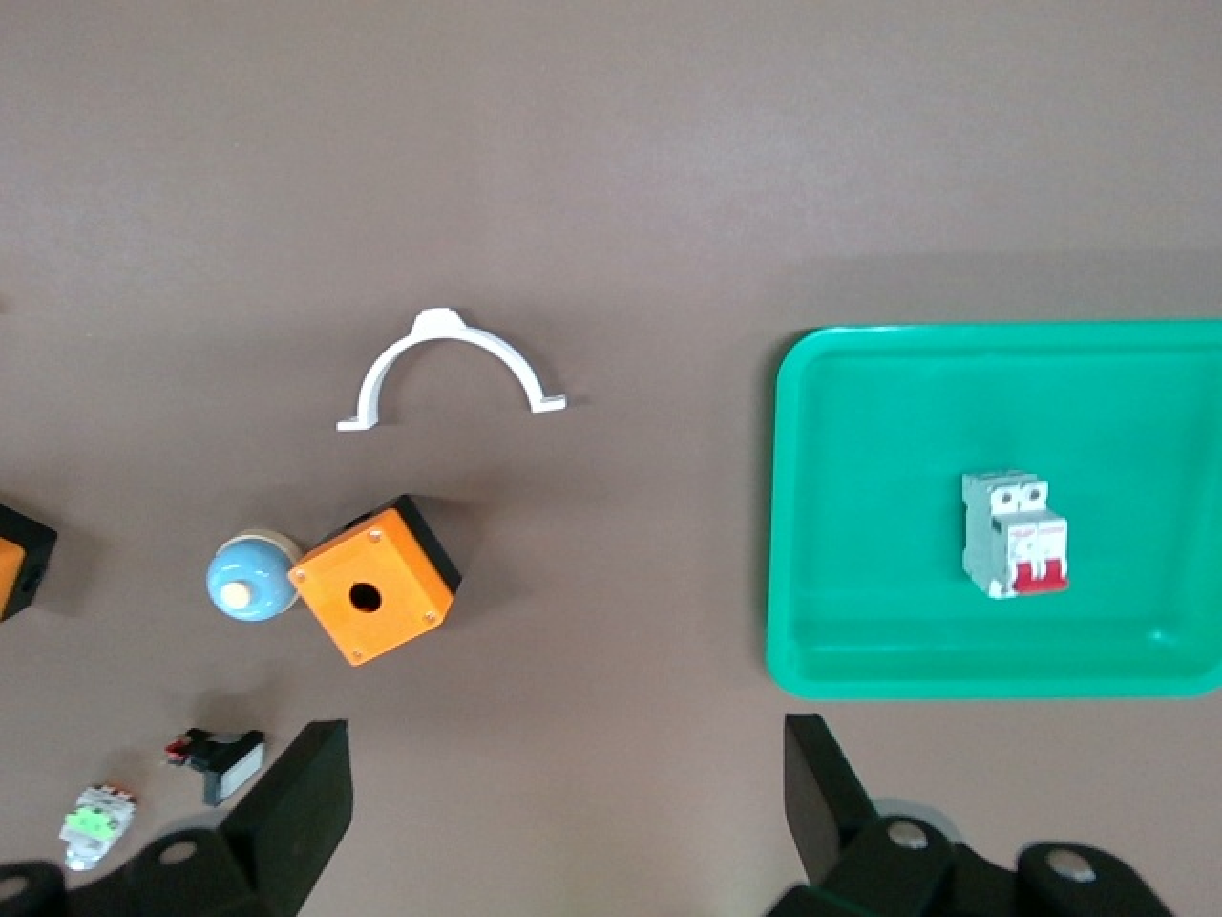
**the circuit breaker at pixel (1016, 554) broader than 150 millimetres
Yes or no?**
no

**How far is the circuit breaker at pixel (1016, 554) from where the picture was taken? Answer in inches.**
17.6 inches

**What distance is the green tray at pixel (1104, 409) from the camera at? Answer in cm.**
48.7 centimetres

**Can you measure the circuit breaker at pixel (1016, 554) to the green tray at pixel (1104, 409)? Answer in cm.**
12.8 centimetres

